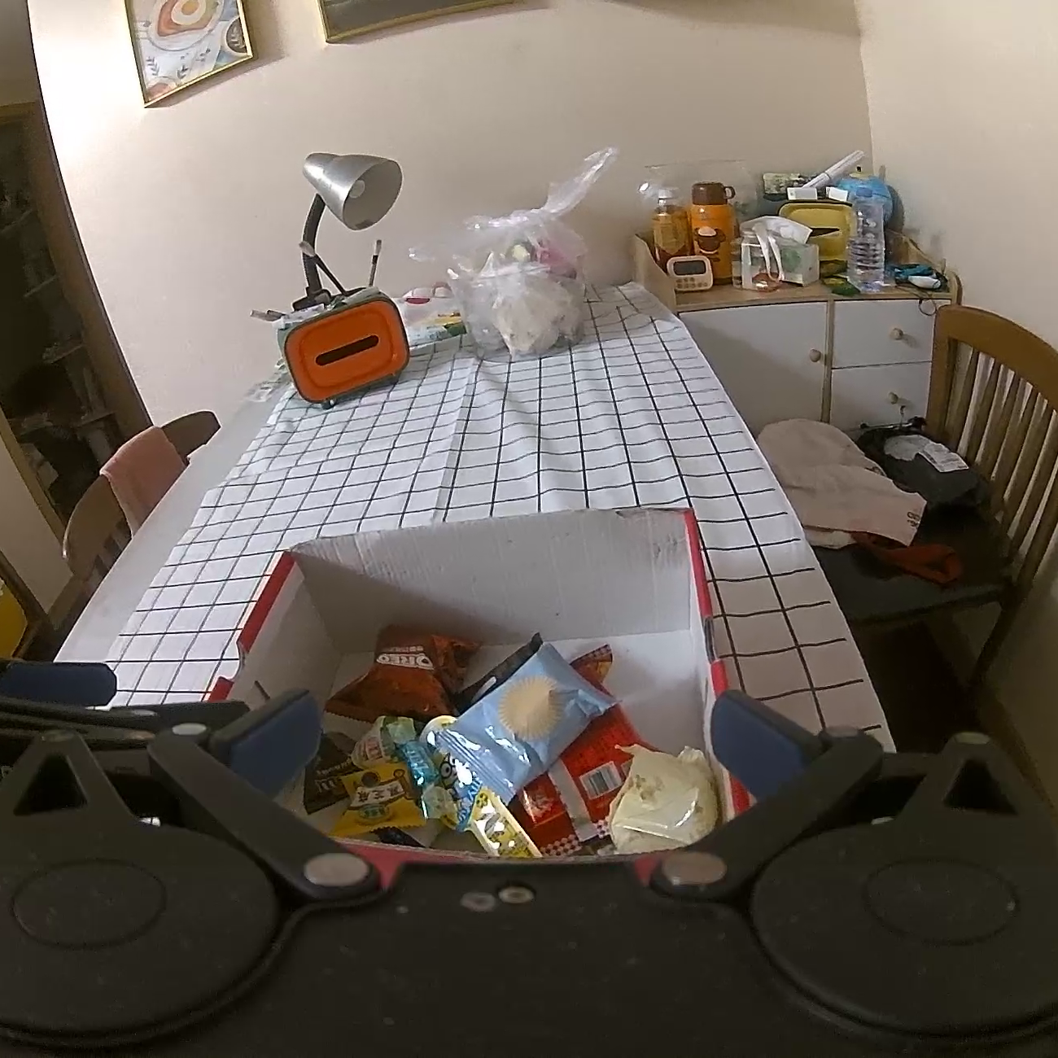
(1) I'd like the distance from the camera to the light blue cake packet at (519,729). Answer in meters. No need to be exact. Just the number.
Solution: 0.30
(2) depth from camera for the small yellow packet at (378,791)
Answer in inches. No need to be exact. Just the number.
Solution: 12
